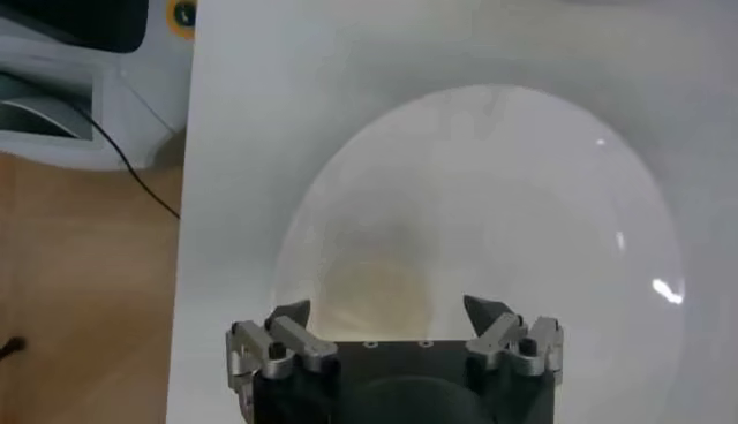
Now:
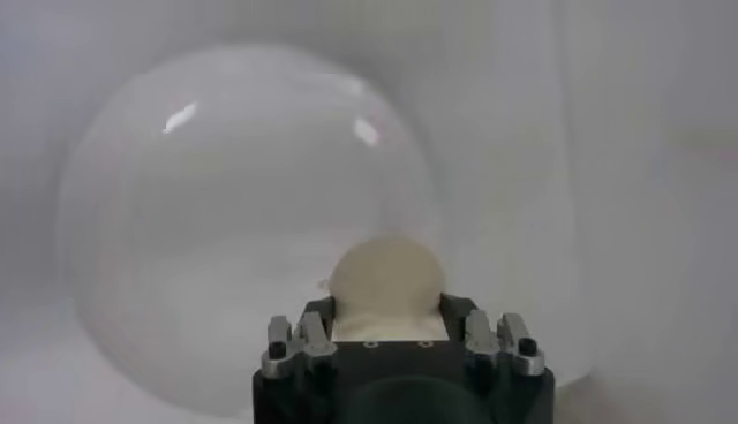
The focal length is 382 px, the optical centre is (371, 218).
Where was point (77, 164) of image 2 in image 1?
[309, 193]
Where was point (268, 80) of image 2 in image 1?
[523, 134]
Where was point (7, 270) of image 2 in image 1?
[219, 291]
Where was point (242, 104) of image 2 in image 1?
[488, 156]
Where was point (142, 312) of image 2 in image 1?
hidden
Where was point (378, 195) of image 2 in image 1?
[608, 289]
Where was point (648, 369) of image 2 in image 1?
out of view
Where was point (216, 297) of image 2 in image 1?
hidden
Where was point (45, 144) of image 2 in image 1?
[283, 166]
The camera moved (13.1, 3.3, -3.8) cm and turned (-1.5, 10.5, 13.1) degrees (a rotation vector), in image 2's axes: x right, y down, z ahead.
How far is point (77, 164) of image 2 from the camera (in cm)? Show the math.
Match in image 1: (309, 193)
Lens distortion: small
Without the rotation = (309, 193) rotated by (1.5, -10.5, -13.1) degrees = (229, 205)
Parallax in x = 229 - 77 = 152 px
Pixels from centre = 229 - 371 = -142 px
Depth = (focal length * move right - pixels from centre * move ahead) / parallax = (382 * 13.1 - (-142) * (-3.8)) / 152 = (5004.2 - 539.6) / 152 = 4464.6 / 152 = 29.4 cm
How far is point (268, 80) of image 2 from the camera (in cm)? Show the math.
Match in image 1: (523, 134)
Lens distortion: small
Without the rotation = (523, 134) rotated by (1.5, -10.5, -13.1) degrees = (425, 105)
Parallax in x = 425 - 268 = 157 px
Pixels from centre = 425 - 371 = 54 px
Depth = (focal length * move right - pixels from centre * move ahead) / parallax = (382 * 13.1 - 54 * (-3.8)) / 157 = (5004.2 - (-205.2)) / 157 = 5209.4 / 157 = 33.2 cm
